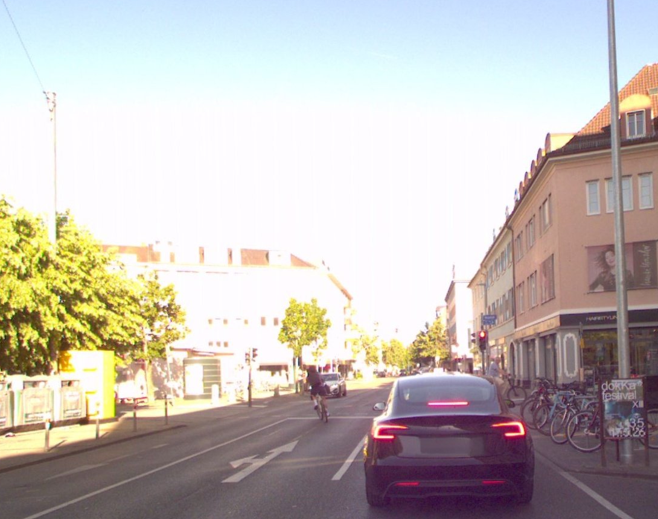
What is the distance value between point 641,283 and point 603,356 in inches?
280

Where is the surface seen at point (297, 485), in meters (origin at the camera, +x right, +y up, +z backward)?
(-0.40, -2.97, -7.54)

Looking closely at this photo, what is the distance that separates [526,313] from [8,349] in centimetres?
2650

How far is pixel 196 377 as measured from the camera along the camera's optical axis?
37.7 m

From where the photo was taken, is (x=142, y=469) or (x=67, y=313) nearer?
(x=142, y=469)

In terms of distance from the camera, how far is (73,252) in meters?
22.4

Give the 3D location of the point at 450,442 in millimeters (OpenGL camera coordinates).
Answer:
(1201, -1787, -5484)

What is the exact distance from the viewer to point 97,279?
2171cm

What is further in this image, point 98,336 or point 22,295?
point 98,336

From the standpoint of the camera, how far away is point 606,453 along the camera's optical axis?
8.62 metres

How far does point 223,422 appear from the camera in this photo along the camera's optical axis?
65.9ft

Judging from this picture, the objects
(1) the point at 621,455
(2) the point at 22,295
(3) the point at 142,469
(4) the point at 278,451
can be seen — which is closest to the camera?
(1) the point at 621,455

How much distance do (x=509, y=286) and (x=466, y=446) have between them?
3717 centimetres

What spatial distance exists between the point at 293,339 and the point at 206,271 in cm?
4075

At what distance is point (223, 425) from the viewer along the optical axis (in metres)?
18.7

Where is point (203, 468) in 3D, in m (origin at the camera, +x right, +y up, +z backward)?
(-2.02, -3.42, -9.62)

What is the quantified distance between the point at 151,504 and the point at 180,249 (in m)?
79.9

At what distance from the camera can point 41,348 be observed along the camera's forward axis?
20080 mm

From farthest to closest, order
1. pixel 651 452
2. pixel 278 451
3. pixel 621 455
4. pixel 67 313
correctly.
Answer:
pixel 67 313 > pixel 278 451 > pixel 651 452 > pixel 621 455

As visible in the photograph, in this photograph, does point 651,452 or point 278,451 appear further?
point 278,451

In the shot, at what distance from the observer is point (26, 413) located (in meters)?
17.0

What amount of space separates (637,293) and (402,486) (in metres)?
23.1

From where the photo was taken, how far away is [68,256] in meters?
21.6
